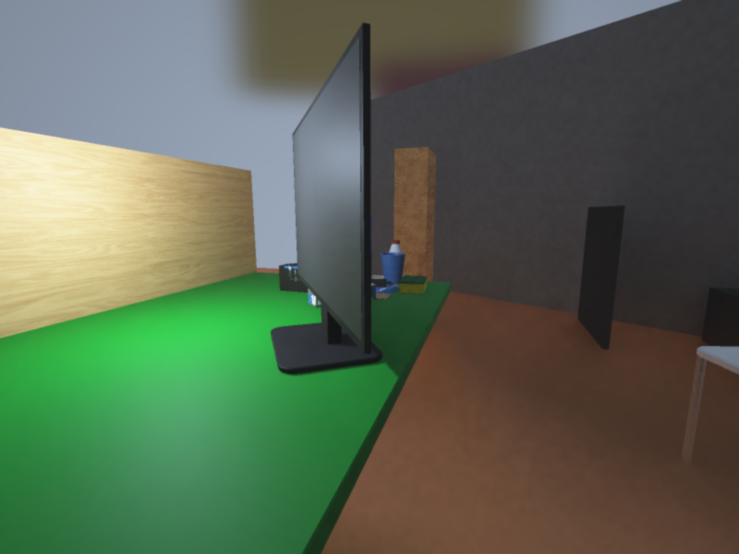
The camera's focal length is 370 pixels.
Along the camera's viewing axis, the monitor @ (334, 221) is 50.8 centimeters out.
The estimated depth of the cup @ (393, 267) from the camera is 121.0 centimeters.
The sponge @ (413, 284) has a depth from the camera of 109.6 centimeters.
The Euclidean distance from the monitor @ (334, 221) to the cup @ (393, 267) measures 71.5 centimeters.
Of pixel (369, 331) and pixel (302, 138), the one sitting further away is pixel (302, 138).
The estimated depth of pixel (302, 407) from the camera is 46.3 centimeters.
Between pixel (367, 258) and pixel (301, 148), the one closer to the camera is pixel (367, 258).
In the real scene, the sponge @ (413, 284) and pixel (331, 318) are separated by 49.1 centimeters, point to point.
